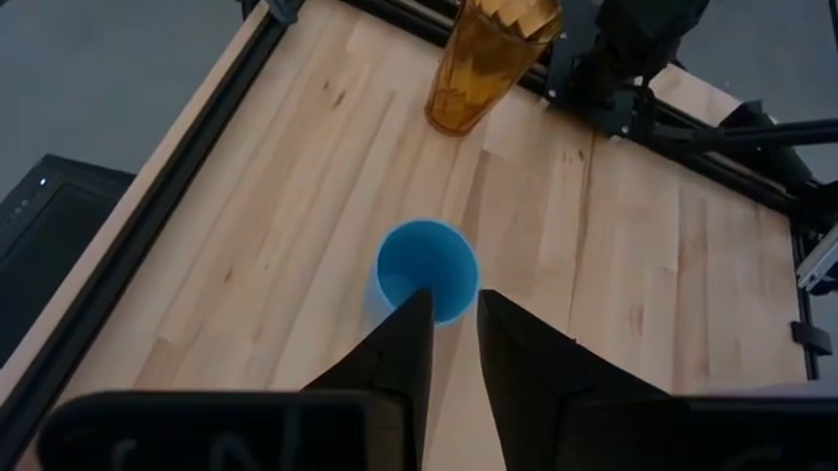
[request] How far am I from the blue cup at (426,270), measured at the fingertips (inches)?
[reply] 10.4
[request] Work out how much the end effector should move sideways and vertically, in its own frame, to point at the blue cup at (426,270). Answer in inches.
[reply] 0.3 left, then 3.8 down
